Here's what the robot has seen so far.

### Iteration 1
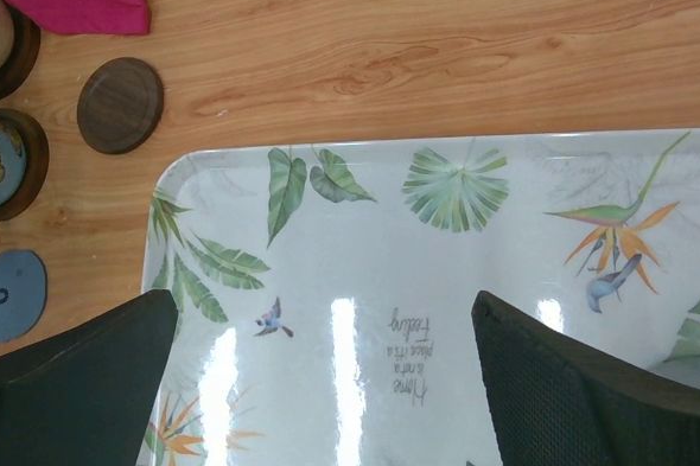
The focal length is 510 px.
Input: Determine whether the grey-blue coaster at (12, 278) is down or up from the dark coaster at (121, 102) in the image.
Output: down
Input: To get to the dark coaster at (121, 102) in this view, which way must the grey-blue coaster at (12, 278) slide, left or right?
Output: right

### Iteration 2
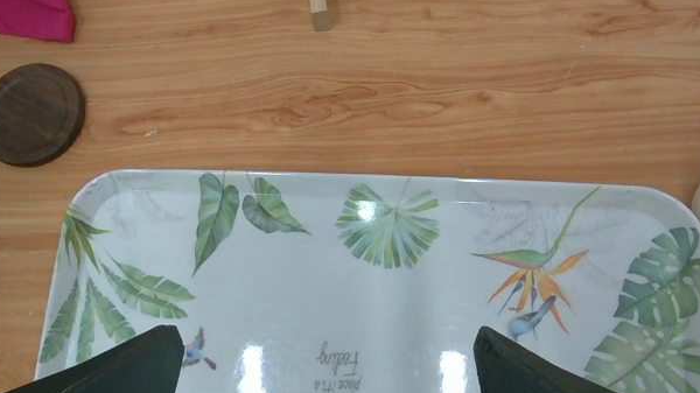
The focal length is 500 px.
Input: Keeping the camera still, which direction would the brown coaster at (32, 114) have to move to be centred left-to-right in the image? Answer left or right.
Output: right
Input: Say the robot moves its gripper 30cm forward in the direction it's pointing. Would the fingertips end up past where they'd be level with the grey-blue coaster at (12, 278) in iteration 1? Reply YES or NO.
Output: YES
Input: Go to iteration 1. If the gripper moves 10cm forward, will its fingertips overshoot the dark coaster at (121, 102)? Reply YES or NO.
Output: NO
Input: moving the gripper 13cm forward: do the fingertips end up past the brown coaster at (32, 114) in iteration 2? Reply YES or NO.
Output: NO
